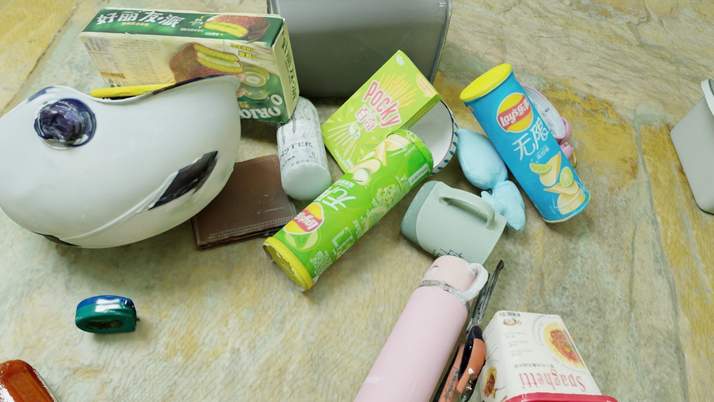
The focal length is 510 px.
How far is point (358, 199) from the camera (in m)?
0.556
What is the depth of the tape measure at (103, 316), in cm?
49.7
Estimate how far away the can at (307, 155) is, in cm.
64.3
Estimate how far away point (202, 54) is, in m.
0.594
